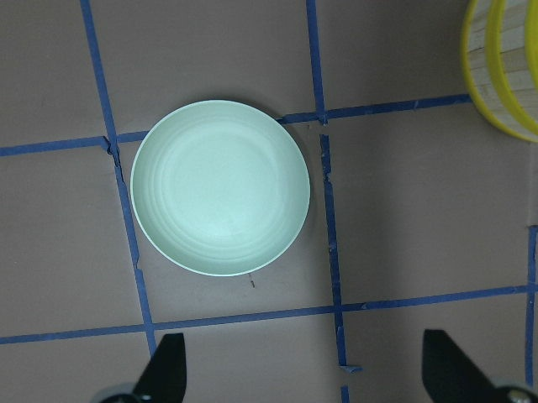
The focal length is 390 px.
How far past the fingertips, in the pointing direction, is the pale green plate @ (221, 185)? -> Roughly 30.5 centimeters.
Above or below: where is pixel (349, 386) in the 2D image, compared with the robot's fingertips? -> Pixel (349, 386) appears below the robot's fingertips in the 2D image.
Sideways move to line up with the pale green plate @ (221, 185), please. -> My estimate is 7.3 centimeters left.
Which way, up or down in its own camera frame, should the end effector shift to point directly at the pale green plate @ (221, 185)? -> Needs to go up.
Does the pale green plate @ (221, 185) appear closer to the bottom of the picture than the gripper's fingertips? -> No.
